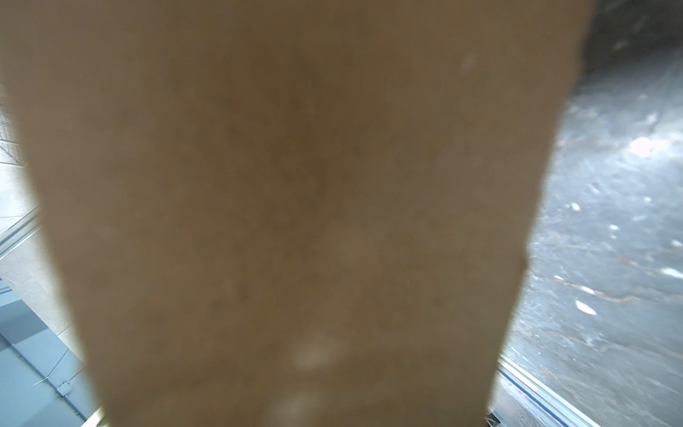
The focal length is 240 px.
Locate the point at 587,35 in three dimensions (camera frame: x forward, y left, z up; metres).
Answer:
(0.062, -0.068, 0.043)

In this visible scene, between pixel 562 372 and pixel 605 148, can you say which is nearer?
pixel 605 148

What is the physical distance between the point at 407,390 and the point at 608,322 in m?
0.125

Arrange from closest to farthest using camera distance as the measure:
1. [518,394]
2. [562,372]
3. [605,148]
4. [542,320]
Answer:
[605,148] < [542,320] < [562,372] < [518,394]

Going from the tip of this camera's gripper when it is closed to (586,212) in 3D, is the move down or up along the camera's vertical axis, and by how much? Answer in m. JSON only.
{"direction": "up", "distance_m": 0.051}

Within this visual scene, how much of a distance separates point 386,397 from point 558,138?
102 mm

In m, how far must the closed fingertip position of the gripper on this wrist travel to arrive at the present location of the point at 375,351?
0.024

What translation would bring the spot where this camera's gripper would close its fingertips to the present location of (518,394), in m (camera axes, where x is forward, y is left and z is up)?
(0.230, -0.263, -0.178)

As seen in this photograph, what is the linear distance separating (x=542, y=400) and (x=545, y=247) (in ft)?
0.884

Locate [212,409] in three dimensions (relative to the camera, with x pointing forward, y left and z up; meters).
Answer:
(0.069, 0.033, -0.053)

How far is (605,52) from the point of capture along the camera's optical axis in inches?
2.40

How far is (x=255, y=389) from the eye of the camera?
0.069 metres

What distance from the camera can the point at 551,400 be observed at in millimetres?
246

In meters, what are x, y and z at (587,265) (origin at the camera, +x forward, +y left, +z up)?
(0.106, -0.116, -0.021)

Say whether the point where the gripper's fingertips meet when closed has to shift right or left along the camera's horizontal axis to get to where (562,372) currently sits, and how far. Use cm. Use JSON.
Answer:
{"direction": "right", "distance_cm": 18.8}

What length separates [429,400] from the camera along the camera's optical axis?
0.093 metres

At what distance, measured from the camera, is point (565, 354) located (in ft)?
0.551

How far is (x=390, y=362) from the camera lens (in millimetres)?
77

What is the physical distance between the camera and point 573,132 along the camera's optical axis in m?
0.078

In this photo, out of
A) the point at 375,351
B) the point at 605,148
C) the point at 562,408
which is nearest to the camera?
the point at 605,148

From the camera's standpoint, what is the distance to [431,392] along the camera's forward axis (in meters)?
0.093

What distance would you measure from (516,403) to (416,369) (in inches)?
17.13

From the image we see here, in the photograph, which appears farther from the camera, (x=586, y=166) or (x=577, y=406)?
(x=577, y=406)

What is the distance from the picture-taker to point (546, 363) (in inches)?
7.93

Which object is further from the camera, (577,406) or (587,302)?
(577,406)
